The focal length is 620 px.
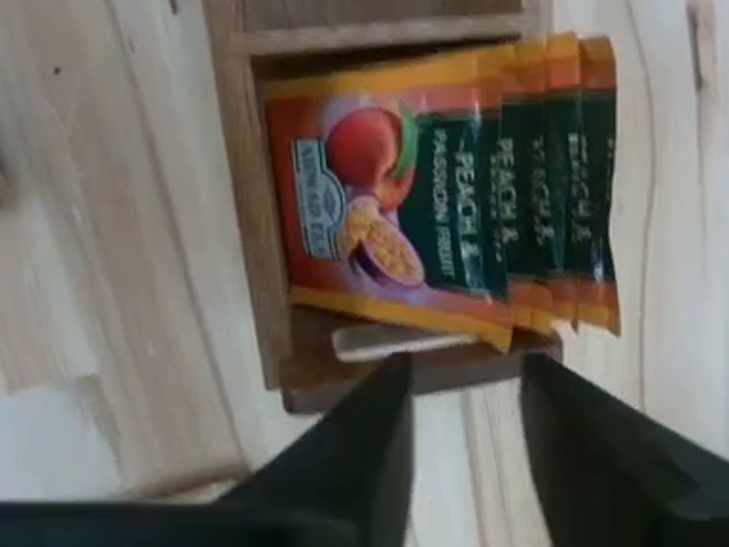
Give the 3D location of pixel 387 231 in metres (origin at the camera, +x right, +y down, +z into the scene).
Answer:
(0.005, -0.010, 0.143)

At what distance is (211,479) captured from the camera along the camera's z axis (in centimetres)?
21.4

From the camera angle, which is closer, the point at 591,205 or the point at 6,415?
the point at 591,205

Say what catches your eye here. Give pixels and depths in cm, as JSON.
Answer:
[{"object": "orange sachets", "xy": [445, 188], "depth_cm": 13.2}]

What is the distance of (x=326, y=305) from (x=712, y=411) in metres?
0.175

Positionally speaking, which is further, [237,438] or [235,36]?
[237,438]

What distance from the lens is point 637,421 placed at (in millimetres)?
76

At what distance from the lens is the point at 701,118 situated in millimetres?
203

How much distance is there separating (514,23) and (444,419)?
0.452ft

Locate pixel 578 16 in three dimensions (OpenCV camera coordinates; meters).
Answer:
(0.068, -0.082, 0.189)

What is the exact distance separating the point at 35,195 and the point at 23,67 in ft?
0.116

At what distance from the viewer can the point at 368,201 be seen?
0.144 m

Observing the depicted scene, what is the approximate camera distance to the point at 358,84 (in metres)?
0.139

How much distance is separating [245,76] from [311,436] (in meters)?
0.092

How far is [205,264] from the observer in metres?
0.195

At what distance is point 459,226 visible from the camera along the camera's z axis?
13.3cm

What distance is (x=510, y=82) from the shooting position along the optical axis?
0.126 metres

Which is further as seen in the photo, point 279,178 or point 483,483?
point 483,483
